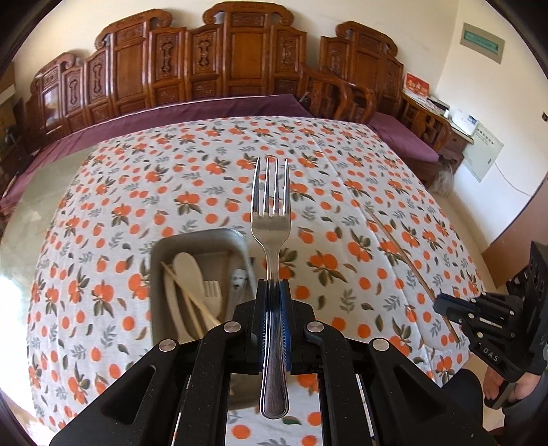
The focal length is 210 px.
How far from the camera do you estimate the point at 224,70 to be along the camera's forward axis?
2.990 ft

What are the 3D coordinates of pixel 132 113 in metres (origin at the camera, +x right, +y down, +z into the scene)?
(-0.841, -0.712, 0.888)

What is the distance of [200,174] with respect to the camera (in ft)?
1.325

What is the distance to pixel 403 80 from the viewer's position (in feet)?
3.494

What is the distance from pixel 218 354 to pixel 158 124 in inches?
40.69

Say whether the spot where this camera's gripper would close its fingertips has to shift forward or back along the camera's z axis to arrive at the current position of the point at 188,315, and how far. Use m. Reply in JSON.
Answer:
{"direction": "forward", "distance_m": 0.103}

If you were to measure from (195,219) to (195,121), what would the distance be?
0.409 m

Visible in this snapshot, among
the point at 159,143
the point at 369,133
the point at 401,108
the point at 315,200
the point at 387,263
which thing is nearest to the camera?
the point at 387,263

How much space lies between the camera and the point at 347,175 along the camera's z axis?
45.6cm

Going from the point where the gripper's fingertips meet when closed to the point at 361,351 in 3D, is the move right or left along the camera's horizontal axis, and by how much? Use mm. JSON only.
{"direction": "right", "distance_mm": 36}

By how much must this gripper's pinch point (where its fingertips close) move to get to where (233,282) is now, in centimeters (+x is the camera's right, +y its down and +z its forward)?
(-5.4, 3.1, 14.2)

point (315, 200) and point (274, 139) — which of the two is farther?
point (274, 139)

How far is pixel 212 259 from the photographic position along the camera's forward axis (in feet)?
0.949

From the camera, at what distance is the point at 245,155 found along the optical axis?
45.6 cm

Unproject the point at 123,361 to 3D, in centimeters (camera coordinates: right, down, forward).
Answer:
(-19.7, 16.7, 18.4)

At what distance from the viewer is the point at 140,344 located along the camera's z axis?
205 millimetres

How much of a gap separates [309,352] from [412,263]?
353 millimetres

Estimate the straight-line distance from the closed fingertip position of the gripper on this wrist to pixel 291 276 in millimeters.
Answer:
166

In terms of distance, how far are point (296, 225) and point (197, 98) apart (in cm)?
111.1

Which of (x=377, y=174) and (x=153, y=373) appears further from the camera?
(x=377, y=174)

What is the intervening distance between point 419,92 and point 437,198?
0.901 metres

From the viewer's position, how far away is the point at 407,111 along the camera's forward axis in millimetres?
1120

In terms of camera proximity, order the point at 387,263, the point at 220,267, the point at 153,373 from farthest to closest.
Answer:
1. the point at 387,263
2. the point at 220,267
3. the point at 153,373

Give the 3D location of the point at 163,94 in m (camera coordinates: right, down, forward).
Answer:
(-0.644, -0.806, 0.905)

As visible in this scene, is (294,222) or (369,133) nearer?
(294,222)

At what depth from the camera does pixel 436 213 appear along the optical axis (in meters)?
0.429

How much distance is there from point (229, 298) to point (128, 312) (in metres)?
0.150
